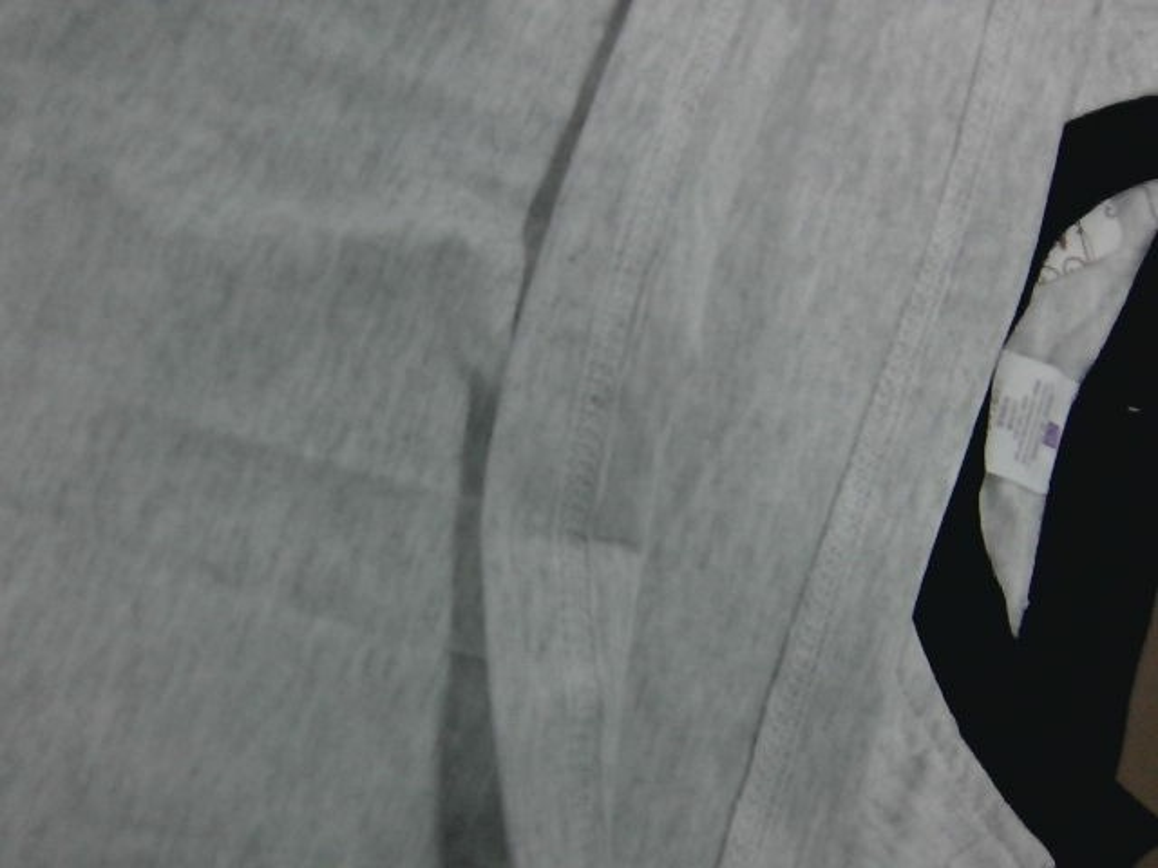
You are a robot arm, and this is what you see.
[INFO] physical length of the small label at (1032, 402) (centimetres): 2.6
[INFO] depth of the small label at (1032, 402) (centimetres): 17.6
